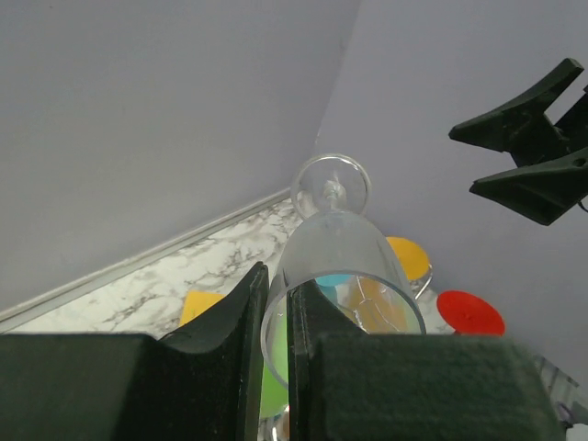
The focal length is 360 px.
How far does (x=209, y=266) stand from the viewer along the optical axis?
78.1 centimetres

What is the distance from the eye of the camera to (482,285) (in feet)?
2.814

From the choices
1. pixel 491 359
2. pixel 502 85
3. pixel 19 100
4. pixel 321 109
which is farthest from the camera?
pixel 321 109

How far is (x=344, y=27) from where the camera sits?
0.806 m

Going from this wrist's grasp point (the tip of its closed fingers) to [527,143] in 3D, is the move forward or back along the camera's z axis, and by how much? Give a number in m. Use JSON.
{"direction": "forward", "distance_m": 0.229}

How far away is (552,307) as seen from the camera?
76.8 cm

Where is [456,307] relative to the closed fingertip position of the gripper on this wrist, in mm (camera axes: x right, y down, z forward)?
(188, 75, 258)

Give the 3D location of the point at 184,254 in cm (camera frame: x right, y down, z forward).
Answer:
(-24.8, 6.5, 78.7)

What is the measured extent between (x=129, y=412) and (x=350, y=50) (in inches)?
36.68

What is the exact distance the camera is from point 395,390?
0.030 m

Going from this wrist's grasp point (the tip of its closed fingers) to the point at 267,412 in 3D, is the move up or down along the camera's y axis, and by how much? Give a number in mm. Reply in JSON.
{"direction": "down", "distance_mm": 194}

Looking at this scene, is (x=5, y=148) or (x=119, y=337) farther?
(x=5, y=148)

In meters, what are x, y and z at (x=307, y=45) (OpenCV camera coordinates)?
(0.021, -0.379, 0.755)

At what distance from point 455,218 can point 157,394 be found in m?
0.888

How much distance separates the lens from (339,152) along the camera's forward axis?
0.986 meters

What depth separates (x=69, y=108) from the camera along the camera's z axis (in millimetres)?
490

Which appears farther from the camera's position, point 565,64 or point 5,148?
point 5,148

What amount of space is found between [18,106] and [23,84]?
0.092 feet

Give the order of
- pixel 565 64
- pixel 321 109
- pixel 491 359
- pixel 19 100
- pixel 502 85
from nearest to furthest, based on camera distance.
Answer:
pixel 491 359 → pixel 565 64 → pixel 19 100 → pixel 502 85 → pixel 321 109

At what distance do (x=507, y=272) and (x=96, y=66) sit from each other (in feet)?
2.861

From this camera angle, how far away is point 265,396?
38.2 cm

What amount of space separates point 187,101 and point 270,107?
0.713 feet

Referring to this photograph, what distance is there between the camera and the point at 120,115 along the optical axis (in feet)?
1.804

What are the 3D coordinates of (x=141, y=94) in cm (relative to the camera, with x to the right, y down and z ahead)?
(-24.1, -20.3, 55.3)

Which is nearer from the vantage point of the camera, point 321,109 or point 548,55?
point 548,55

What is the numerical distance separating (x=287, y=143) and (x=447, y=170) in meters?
0.394

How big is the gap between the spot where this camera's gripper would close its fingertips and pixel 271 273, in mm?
668
